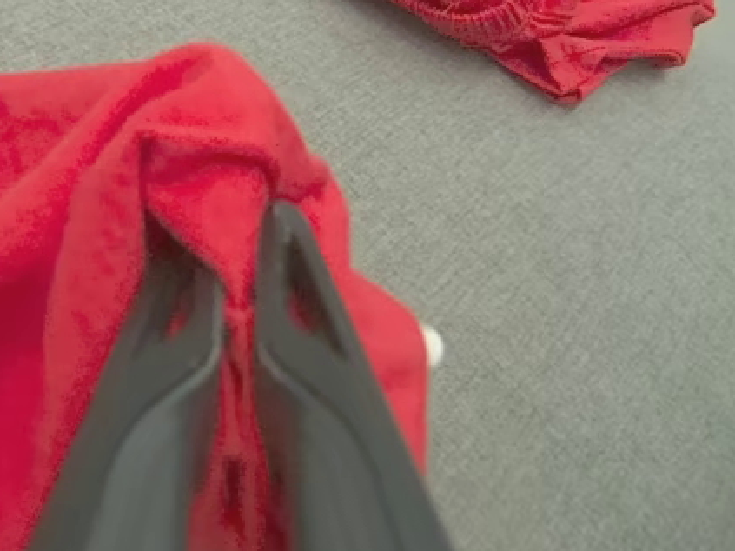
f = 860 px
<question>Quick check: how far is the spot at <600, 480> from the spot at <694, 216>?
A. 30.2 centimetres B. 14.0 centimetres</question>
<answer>B.</answer>
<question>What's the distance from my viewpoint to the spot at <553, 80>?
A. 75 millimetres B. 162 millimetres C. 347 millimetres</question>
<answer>C.</answer>
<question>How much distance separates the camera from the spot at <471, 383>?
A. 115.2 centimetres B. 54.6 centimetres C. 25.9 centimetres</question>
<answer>C.</answer>
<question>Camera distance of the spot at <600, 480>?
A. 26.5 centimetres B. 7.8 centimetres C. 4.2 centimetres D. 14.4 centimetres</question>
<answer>A.</answer>
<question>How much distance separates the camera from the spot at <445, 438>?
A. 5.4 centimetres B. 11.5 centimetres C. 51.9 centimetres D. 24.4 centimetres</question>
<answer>D.</answer>
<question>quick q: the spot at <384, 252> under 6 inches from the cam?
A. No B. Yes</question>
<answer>A.</answer>
